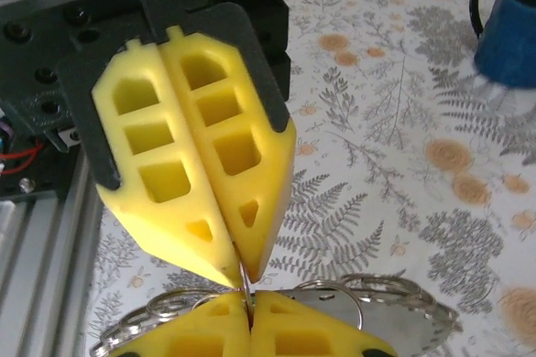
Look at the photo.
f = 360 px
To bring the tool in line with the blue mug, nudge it right.
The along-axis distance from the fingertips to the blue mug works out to 0.30 m.
